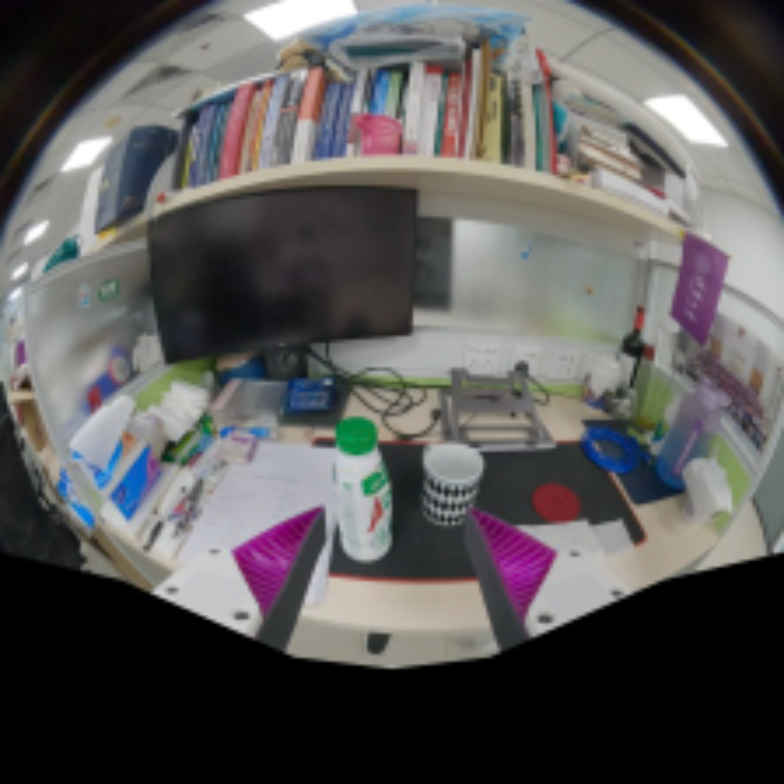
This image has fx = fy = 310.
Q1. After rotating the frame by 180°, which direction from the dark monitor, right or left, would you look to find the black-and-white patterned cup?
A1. Left

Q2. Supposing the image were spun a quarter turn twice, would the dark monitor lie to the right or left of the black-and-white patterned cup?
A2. Right

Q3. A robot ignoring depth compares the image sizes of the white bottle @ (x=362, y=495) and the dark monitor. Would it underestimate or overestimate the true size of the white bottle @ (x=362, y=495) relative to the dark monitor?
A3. Overestimate

